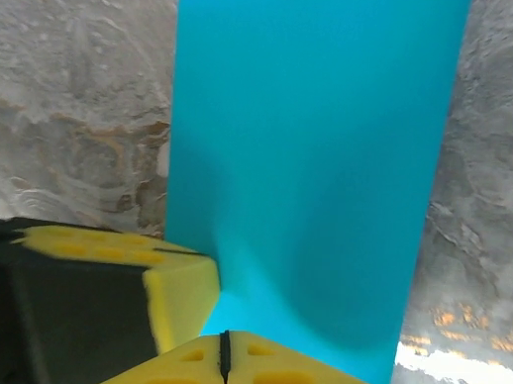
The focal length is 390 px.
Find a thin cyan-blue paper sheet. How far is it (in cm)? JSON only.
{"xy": [314, 77], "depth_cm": 11.2}
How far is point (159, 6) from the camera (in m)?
0.13
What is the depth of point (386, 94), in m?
0.10
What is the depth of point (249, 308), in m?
0.14
